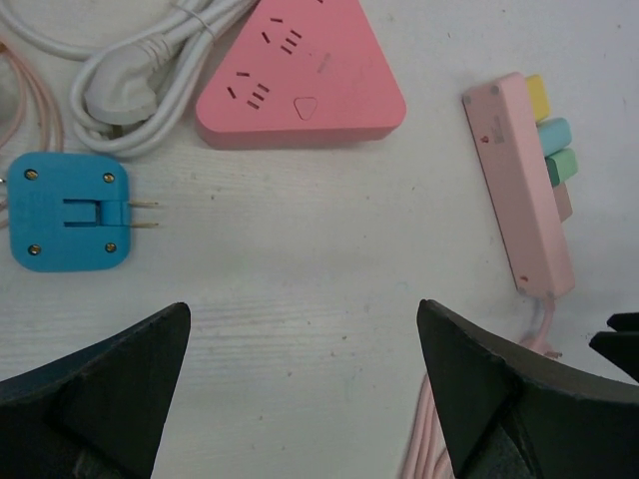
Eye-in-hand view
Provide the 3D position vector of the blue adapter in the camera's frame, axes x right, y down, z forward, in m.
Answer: (-0.140, -0.017, 0.209)
